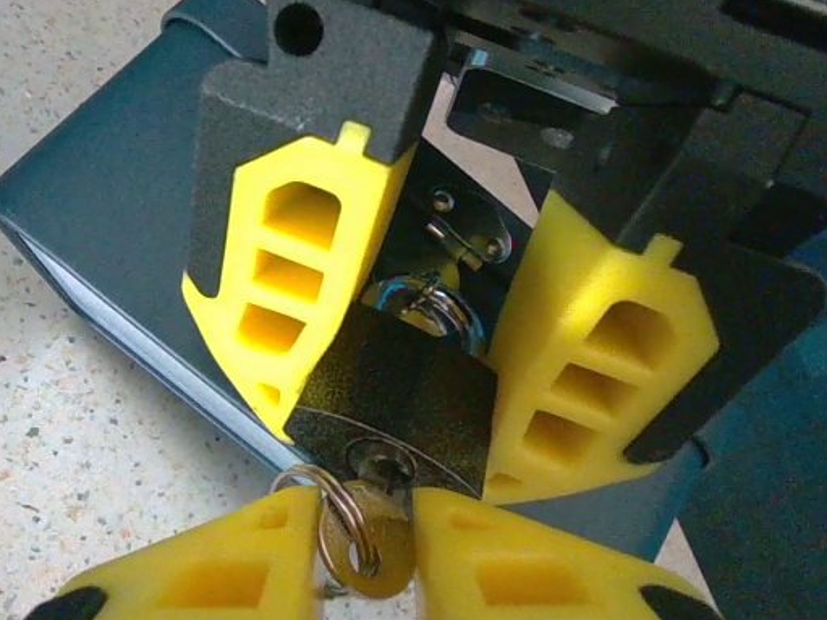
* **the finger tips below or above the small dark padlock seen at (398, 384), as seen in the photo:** below
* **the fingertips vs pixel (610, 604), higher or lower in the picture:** higher
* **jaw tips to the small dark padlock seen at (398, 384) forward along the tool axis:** 12 mm
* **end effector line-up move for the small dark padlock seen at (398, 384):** right: 5 mm, up: 16 mm
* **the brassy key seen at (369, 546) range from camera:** 87 mm
